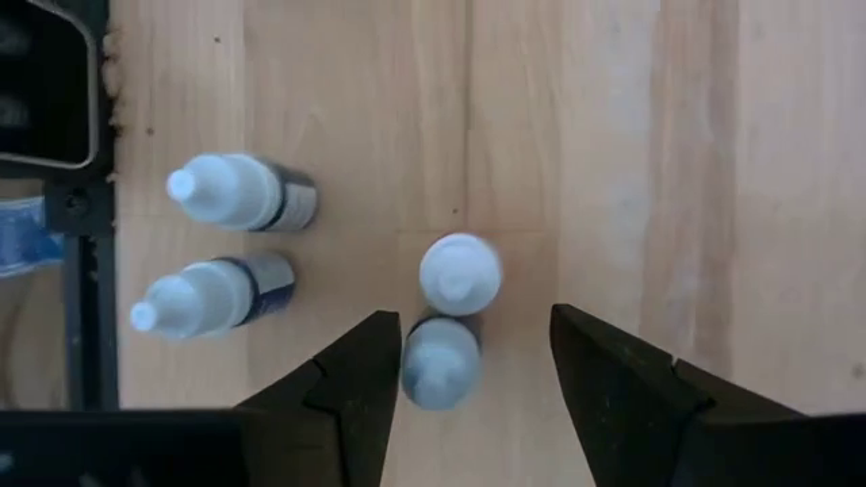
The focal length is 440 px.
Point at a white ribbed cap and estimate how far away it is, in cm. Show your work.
Location: (462, 268)
Edges: (420, 275), (501, 275)
Size in pixels = 501 - 420 = 81 px
Real size ≈ 1.6 cm
Depth = focal length * real size / size in pixels = 440 * 1.6 / 81 = 8.7 cm
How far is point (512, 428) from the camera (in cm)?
12.5
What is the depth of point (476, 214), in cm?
12.3
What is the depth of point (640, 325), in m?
0.119
